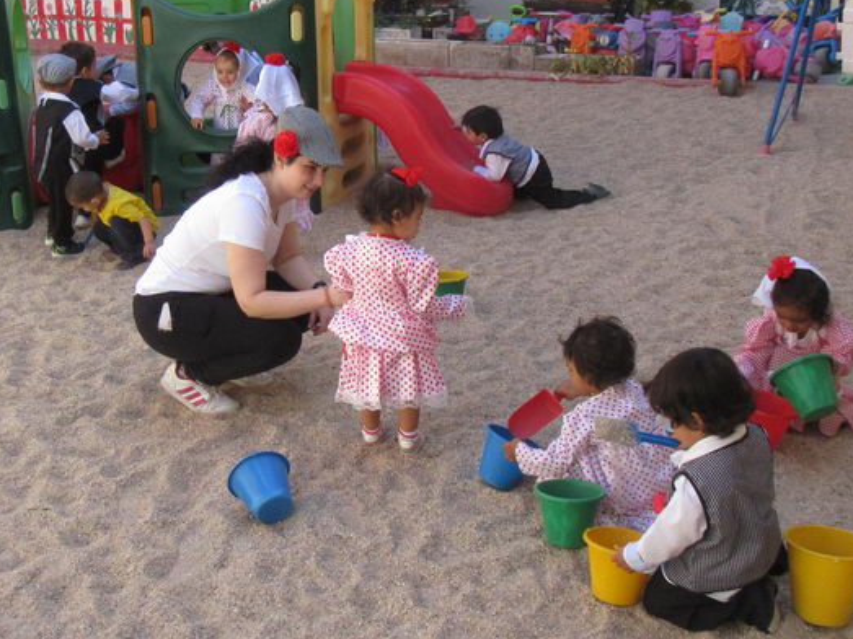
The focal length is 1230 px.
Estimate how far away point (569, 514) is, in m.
3.69
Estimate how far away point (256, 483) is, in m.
4.00
